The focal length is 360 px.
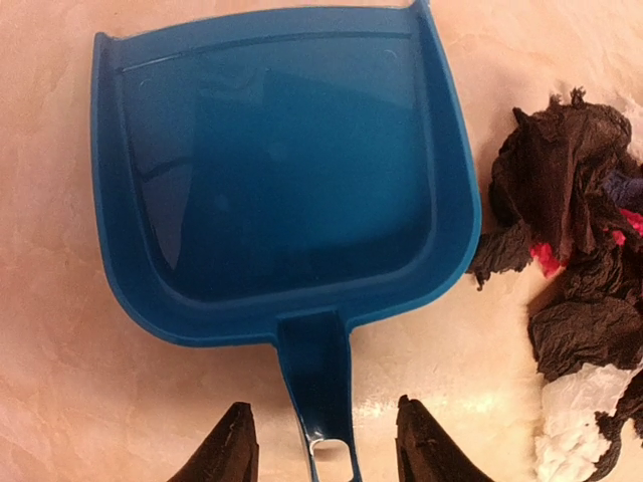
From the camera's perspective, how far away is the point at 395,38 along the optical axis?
117 millimetres

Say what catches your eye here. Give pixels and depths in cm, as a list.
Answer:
- blue dustpan [282, 161]: 11.4 cm

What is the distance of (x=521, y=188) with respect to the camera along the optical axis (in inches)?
4.64

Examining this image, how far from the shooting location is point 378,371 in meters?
0.124

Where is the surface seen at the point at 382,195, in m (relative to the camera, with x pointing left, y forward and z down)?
(-0.020, 0.118, -0.016)

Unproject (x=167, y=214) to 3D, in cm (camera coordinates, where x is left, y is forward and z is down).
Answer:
(5.2, 11.1, -0.9)

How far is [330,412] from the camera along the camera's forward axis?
0.363 ft

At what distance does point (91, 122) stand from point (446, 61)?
127 millimetres

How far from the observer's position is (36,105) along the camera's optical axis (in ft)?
0.346

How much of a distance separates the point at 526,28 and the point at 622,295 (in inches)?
5.10

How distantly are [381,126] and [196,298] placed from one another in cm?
8.6

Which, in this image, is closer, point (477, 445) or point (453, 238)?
point (453, 238)

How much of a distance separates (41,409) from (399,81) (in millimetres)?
200

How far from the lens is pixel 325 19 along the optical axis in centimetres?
11.4

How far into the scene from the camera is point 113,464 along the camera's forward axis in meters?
0.113

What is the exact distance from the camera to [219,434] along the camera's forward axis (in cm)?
7.4
